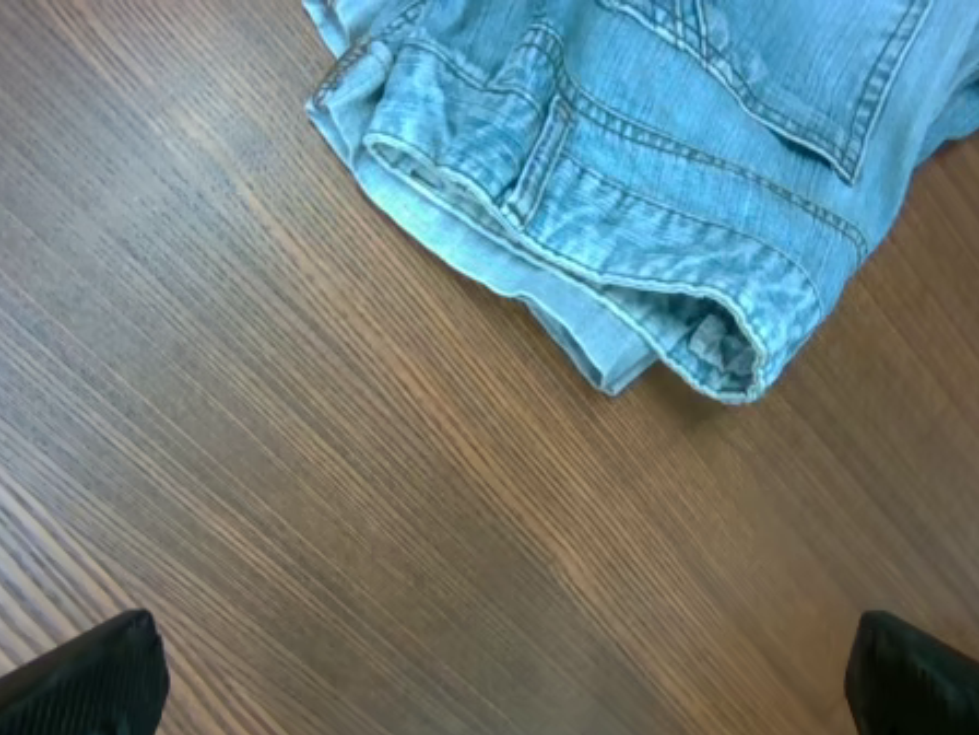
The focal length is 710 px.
After going 30 cm forward, am I still short of the blue garment seen at x=645, y=156? Write 1 for yes and 0 for no. 0
how far left or right do the fingers have to go to be in line with the blue garment seen at x=645, y=156
Report lengths in cm. Round it. Count right as positive. 5
